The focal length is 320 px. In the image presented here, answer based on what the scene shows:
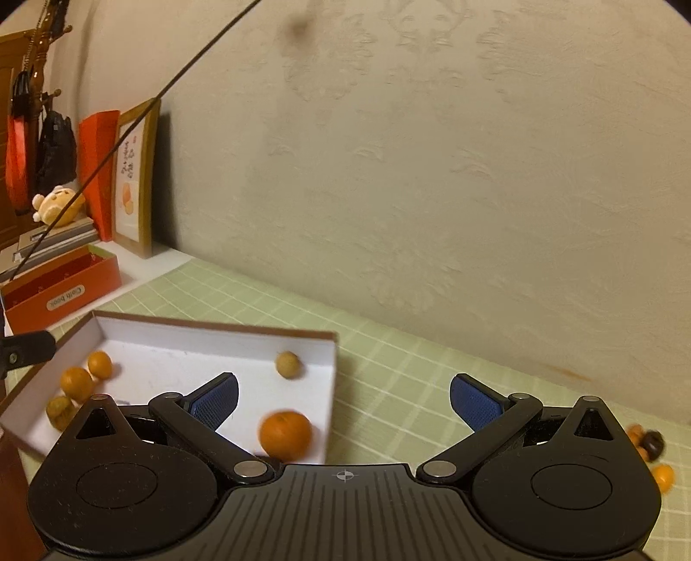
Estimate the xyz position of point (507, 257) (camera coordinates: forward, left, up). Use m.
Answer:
(0.318, -0.181, 0.044)

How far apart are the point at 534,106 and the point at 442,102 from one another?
100 mm

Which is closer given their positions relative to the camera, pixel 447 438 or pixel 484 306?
pixel 447 438

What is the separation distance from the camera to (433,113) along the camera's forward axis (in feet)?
0.983

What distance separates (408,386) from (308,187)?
287 millimetres

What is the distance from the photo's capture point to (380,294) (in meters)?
0.426

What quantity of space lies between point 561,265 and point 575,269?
0.017 meters

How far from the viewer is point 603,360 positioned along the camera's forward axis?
284 mm

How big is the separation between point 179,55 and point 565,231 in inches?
28.67

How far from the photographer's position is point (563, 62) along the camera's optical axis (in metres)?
0.198

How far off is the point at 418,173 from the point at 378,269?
0.440ft

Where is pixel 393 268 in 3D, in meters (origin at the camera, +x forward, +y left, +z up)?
(0.402, -0.065, 0.037)

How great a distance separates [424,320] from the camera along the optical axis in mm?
404

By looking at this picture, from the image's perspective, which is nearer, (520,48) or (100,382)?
(520,48)

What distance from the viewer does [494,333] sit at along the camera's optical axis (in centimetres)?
35.7

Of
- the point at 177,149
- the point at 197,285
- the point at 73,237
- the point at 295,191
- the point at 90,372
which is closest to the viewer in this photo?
the point at 90,372

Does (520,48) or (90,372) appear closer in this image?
(520,48)

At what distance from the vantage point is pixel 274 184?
1.483 ft

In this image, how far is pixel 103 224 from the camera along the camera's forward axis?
27.23 inches

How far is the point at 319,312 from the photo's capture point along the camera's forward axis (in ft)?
1.408

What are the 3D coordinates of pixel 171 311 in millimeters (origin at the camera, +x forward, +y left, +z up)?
(415, 242, -20)

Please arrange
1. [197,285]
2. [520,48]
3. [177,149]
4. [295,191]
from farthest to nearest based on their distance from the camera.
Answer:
[177,149] > [197,285] > [295,191] > [520,48]

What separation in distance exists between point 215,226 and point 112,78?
72.3cm
